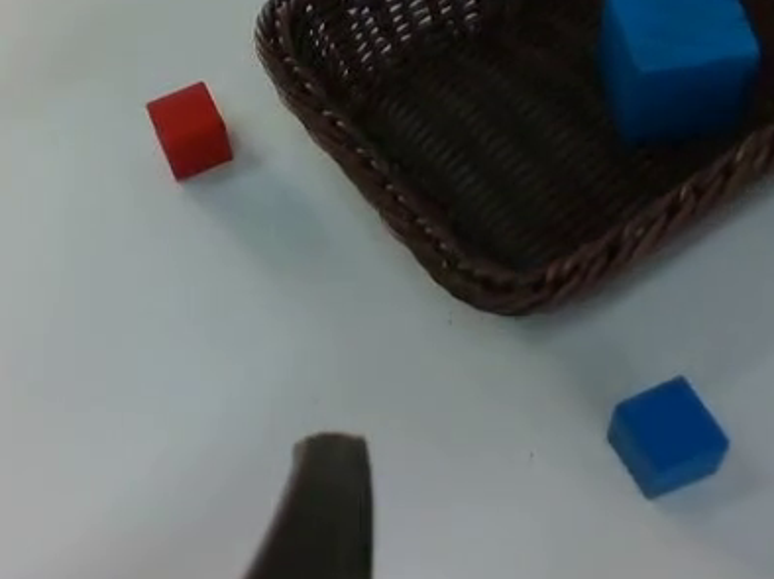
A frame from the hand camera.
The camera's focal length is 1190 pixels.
Q: After a pan to centre the red block located at column 187, row 122 that goes twice as far as needed, on which side of centre does the red block located at column 187, row 122 end up, right or left?
A: right
Q: Which direction, left or right, would you tug the small blue block located at column 668, row 440 to get it farther from the middle of the image?
A: right
Q: Would pushing the small blue block located at column 668, row 440 to the right, as seen from the camera, move it toward the red block located at column 187, row 122?
A: no
Q: Sweeping your gaze down the frame from its upper edge, which would you notice first, the small blue block located at column 668, row 440 or the red block located at column 187, row 122?
A: the red block
